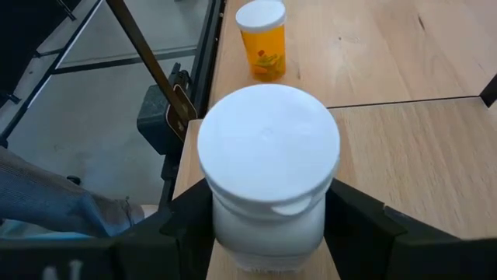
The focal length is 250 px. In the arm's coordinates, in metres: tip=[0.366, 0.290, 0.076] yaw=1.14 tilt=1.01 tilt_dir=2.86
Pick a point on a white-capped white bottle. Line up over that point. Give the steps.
White-capped white bottle: at (267, 171)
Spot straight below the gripper: (272, 182)
Offset right in the picture ~ 0.004 m
Offset up in the picture ~ -0.018 m, ignoring height (the point only appears above the landing spot because of the viewpoint)
Picture right, in the arm's axes = (cos(yaw), sin(yaw)) = (cos(1.14), sin(1.14)) = (0.418, 0.909)
Picture up, in the arm's axes = (-sin(yaw), cos(yaw)) = (-0.909, 0.418)
Move = offset right * picture right + offset up * picture up = 0.004 * (0.418, 0.909) + (-0.018) * (-0.909, 0.418) = (0.018, -0.004) m
New position = tip + move = (0.366, 0.290) + (0.018, -0.004) = (0.384, 0.286) m
Length of the move = sqrt(0.018**2 + (-0.004)**2) = 0.018 m
Lined up before the move (within 0.02 m)? 0.018 < 0.02, so yes
